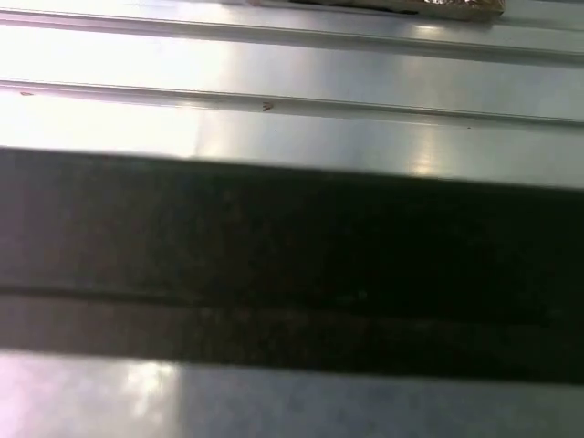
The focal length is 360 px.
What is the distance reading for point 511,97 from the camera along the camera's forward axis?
203 mm

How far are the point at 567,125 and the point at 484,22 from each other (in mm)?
75

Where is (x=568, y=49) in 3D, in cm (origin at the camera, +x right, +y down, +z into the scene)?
(16.0, -9.9, 20.6)

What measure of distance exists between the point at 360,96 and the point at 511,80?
8.7 centimetres

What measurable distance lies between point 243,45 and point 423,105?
0.11 meters

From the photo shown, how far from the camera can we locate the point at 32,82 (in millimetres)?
197

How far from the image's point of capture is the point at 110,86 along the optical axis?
0.20 m

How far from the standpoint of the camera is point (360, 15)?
0.672 feet

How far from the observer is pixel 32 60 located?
198 mm

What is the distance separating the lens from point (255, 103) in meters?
0.20

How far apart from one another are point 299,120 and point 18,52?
0.16 metres

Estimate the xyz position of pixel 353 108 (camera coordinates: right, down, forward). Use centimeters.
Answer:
(3.6, -6.4, 20.3)

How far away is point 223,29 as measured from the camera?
0.665 ft

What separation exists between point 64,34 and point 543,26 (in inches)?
10.70

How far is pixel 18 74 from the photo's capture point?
0.20 metres

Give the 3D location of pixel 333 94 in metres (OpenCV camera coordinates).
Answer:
(0.024, -0.072, 0.202)

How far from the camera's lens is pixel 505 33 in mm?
205

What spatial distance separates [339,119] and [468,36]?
89mm
